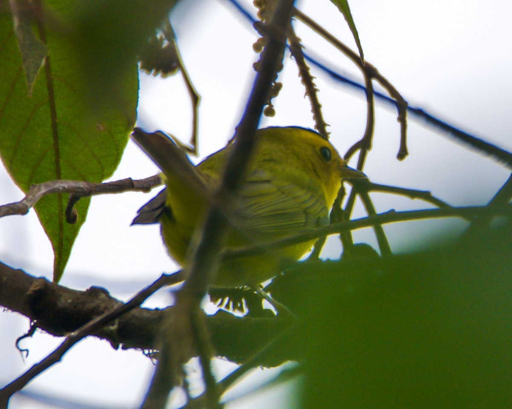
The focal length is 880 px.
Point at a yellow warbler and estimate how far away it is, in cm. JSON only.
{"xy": [259, 202], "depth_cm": 37.0}
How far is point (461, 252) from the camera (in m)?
0.16
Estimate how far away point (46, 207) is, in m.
0.31
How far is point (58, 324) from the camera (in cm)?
30.5
